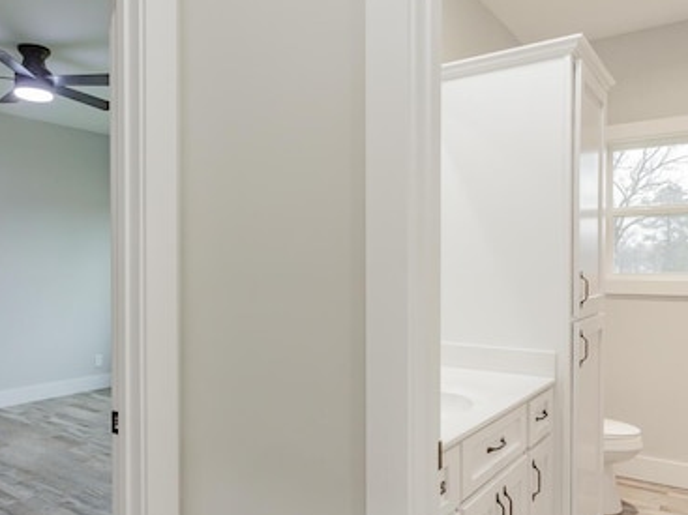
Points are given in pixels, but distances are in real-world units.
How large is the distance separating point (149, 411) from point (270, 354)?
1.13ft

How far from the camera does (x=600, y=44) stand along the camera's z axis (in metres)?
3.73

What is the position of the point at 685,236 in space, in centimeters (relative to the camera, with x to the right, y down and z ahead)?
(208, -12, 351)

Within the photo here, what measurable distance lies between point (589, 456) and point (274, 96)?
2156 mm

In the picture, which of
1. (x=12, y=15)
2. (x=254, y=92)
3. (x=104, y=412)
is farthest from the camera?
(x=104, y=412)

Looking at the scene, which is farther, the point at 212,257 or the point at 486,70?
the point at 486,70

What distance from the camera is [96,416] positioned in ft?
15.6

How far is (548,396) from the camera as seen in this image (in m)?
2.14

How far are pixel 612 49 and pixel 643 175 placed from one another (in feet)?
2.72

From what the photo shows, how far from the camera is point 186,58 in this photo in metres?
1.35

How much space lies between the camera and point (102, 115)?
5211 millimetres

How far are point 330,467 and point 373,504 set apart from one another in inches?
4.8

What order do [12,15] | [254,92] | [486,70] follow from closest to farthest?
[254,92], [486,70], [12,15]

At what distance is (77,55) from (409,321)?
3748mm

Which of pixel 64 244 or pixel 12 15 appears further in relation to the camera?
pixel 64 244

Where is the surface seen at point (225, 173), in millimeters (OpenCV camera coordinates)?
(-277, -194, 1273)

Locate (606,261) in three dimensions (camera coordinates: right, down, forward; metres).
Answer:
(1.68, 0.03, 3.66)

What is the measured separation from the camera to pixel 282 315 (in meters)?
1.17

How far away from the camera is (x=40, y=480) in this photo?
327cm

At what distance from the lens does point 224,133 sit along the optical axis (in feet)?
4.19

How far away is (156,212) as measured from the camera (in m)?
1.29

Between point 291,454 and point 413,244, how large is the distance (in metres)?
0.52

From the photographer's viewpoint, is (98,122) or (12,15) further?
(98,122)
